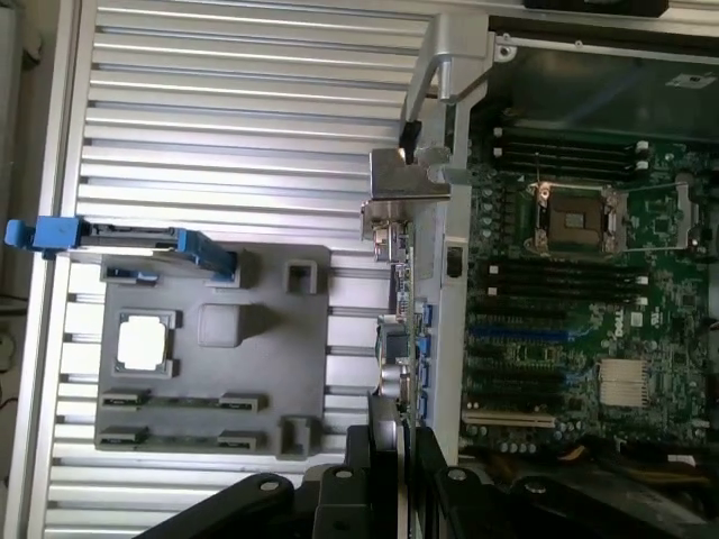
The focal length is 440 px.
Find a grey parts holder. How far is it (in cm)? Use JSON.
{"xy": [218, 373], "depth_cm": 43.1}
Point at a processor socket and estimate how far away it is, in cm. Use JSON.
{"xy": [578, 224], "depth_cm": 43.8}
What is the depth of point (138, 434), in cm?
40.8
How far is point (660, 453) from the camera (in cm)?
39.4
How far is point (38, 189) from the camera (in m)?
1.224
